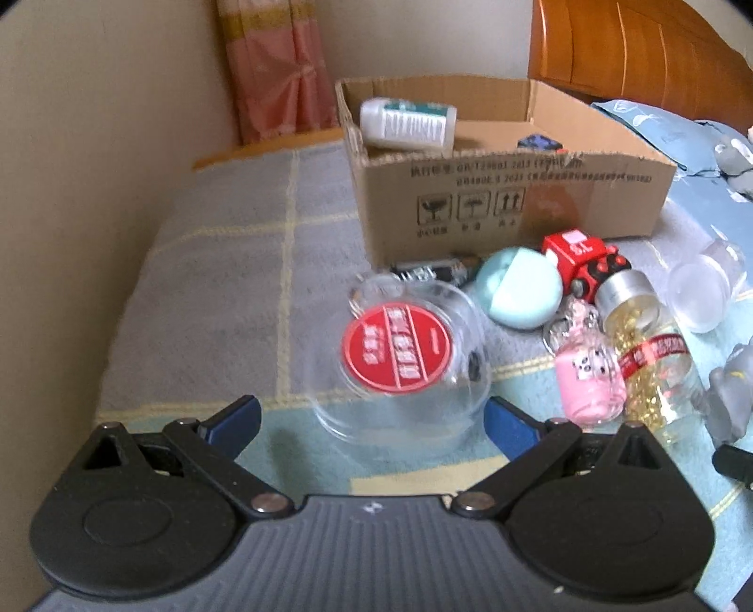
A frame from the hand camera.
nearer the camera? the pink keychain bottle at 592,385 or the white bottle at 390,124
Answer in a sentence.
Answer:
It looks like the pink keychain bottle is nearer.
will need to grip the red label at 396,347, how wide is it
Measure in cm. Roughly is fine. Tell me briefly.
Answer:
4 cm wide.
